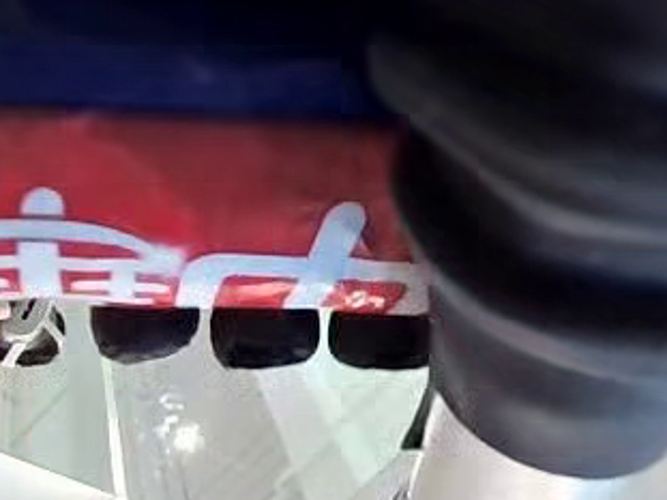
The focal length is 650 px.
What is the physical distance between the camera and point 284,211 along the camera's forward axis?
104 mm

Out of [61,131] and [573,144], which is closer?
[573,144]

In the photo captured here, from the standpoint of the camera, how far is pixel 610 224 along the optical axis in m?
0.057

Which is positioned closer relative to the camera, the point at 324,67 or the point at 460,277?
the point at 460,277

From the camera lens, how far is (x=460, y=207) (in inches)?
2.56

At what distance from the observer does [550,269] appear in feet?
0.207

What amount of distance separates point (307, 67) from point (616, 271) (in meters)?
0.051

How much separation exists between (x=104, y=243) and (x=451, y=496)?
77mm

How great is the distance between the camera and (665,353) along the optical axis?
0.064m

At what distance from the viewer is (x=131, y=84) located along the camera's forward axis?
93mm

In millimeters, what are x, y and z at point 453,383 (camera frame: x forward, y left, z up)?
(90, -17, -19)

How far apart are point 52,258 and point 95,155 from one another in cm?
1.7

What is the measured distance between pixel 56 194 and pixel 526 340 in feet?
0.218

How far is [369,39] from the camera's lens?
2.78 inches

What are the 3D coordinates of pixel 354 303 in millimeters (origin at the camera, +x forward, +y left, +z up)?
(102, -4, -9)

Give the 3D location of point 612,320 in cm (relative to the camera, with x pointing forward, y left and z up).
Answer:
(6.2, -2.8, -0.7)

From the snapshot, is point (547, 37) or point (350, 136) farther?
point (350, 136)

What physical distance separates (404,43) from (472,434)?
0.064 metres

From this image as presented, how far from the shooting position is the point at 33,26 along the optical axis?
91 millimetres

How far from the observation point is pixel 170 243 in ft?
0.322
